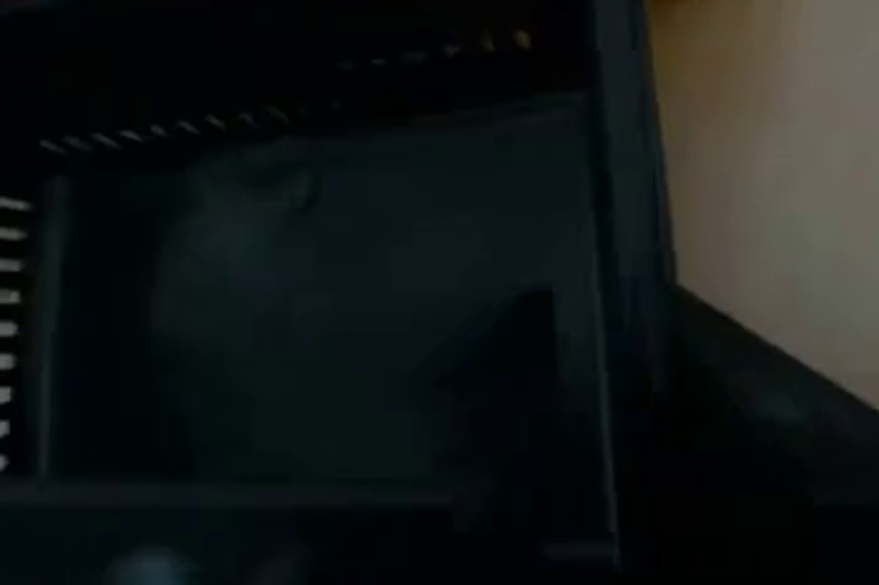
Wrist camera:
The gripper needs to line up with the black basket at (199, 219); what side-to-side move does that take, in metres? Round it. 0.08 m to the left, roughly.
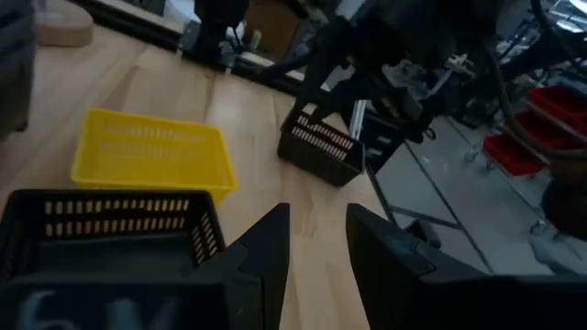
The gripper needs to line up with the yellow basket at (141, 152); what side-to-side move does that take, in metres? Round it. 0.20 m to the left, roughly.
